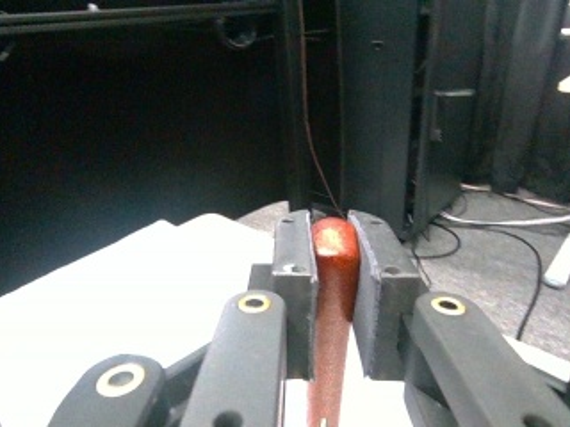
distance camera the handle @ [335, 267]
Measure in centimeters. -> 8.9 centimeters.
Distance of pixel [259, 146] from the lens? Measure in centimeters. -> 159.3 centimeters.
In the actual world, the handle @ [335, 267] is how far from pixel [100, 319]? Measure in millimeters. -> About 455 millimeters apart.
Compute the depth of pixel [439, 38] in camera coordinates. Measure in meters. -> I'd estimate 1.326 meters.
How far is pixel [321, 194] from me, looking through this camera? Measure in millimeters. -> I'd estimate 1741 millimeters.
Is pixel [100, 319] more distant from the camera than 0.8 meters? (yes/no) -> No
